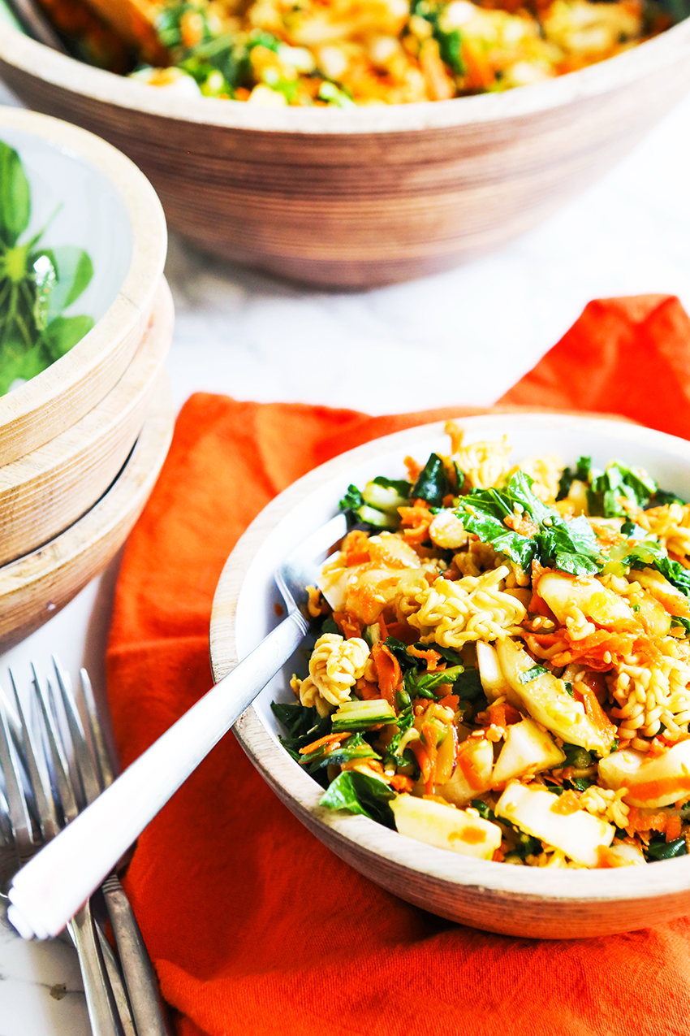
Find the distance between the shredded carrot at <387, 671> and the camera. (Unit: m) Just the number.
0.463

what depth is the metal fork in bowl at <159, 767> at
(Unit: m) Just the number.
0.402

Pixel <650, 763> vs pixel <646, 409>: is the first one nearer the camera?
Yes.

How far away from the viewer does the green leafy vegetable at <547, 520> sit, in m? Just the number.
0.480

